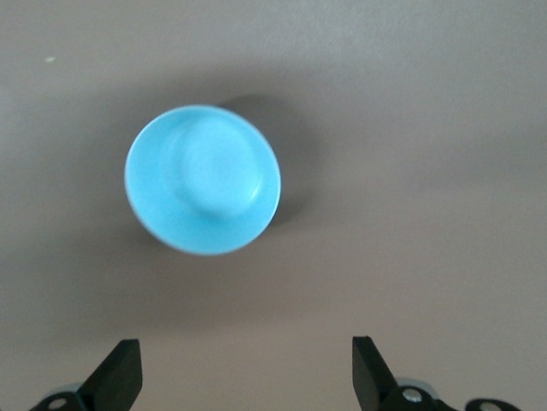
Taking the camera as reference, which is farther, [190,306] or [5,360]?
[5,360]

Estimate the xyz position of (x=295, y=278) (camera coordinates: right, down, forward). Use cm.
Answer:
(2.2, 7.4, 36.2)

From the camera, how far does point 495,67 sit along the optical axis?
0.288 meters

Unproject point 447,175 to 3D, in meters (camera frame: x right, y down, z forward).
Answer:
(0.155, -0.027, 0.321)

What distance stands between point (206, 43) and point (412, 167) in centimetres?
20.2

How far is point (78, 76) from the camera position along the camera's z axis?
293 mm

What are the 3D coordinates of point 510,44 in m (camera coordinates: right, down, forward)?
(0.185, -0.126, 0.282)

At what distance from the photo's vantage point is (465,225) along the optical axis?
1.110 ft

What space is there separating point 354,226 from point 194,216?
0.488 ft

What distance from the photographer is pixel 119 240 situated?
0.348 meters

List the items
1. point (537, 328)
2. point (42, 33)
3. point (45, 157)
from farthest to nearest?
point (537, 328)
point (45, 157)
point (42, 33)

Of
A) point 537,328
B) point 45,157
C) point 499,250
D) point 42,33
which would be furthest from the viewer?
point 537,328

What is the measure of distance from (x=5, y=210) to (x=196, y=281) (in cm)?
19.3

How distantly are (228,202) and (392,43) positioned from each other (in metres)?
0.187

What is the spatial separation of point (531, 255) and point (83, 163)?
17.04 inches

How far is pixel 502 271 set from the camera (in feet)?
1.167

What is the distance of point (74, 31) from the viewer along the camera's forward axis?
0.281m

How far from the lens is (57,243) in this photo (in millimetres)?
349

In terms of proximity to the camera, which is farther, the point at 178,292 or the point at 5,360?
the point at 5,360

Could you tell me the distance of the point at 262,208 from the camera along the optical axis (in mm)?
305

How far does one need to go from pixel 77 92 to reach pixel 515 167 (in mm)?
383

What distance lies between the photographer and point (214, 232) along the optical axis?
1.053 ft

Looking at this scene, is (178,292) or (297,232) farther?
(178,292)
